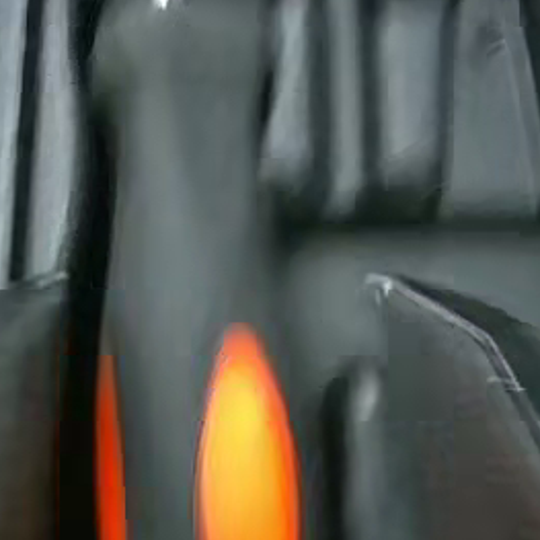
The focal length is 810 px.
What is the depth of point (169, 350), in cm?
8.0
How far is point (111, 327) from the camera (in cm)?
8.4
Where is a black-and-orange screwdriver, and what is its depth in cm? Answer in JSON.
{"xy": [206, 442], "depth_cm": 7.7}
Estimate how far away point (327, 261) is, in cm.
9.8
